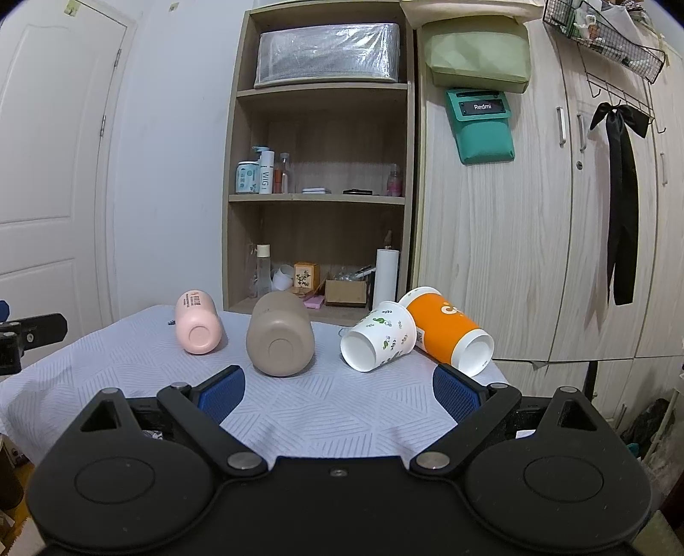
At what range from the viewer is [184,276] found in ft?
4.185

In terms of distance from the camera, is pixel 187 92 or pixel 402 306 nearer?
pixel 402 306

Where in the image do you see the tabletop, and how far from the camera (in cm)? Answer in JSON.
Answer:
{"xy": [128, 364], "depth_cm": 32.5}

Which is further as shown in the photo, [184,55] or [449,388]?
[184,55]

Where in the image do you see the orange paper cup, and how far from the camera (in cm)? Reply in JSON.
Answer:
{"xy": [449, 332], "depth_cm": 37.0}

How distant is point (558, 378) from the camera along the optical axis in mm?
708

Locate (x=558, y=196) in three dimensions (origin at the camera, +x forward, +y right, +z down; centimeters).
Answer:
(60.2, 53.1, -23.9)

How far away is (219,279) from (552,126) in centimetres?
126.9

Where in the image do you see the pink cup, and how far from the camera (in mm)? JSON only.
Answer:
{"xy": [199, 329], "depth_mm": 363}

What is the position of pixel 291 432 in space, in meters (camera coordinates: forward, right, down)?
(0.249, -0.038, 0.114)

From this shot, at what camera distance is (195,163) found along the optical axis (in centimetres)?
115.2

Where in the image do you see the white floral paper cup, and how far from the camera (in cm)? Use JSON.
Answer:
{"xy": [378, 338], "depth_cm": 35.6}

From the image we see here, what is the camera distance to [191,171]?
45.78 inches

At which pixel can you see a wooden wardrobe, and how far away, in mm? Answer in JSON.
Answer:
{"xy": [535, 235], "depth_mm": 635}

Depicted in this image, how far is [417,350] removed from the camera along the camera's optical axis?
43.8 cm

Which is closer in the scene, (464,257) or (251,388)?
(251,388)

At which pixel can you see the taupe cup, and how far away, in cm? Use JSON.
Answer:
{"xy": [280, 340], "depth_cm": 32.4}

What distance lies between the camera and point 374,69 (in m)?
0.649

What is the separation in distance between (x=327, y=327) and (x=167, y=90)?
1376 mm

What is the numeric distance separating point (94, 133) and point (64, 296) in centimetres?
76.0

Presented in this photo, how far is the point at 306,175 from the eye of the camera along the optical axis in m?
1.022

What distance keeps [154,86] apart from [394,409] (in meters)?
1.639

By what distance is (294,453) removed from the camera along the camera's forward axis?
22.3cm
